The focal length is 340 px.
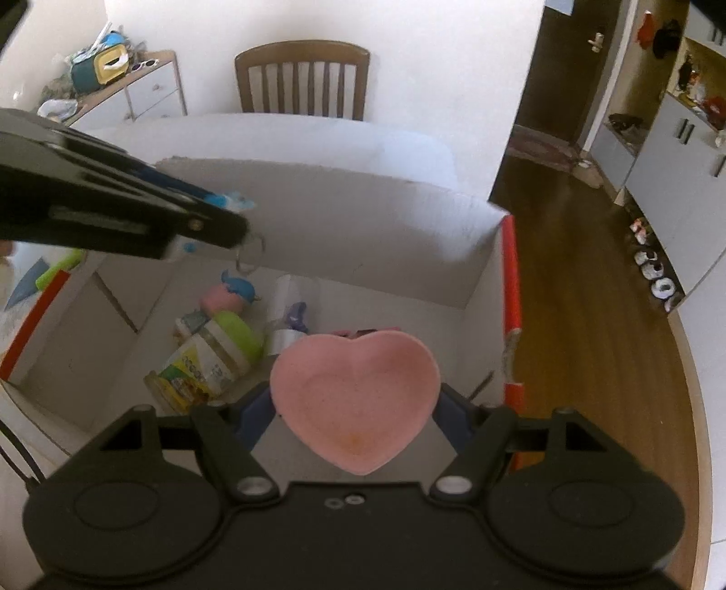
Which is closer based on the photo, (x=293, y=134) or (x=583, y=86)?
(x=293, y=134)

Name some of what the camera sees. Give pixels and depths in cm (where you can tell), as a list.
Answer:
- wooden chair [302,80]: 99.8 cm
- clear bottle [284,313]
- pink heart-shaped dish [355,397]: 13.8 cm
- green-lidded jar [204,359]: 20.2 cm

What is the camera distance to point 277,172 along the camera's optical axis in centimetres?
22.7

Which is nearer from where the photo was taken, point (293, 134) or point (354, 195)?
point (354, 195)

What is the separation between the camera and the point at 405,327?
0.907 feet

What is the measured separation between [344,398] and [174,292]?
9.01 inches

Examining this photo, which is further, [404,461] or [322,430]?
[404,461]

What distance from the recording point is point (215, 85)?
1.035m

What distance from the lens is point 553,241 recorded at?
1530 mm

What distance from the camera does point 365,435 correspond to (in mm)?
128

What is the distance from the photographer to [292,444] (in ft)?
0.714

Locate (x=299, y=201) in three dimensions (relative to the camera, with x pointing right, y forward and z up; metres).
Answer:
(-0.043, 0.243, 0.082)

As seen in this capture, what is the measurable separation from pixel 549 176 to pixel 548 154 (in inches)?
12.81

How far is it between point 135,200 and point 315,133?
459 mm

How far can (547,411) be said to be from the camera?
3.354 ft

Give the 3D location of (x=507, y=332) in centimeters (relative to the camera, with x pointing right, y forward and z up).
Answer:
(7.4, 15.4, -1.1)

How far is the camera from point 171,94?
995 millimetres

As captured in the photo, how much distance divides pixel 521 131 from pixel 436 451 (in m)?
2.833
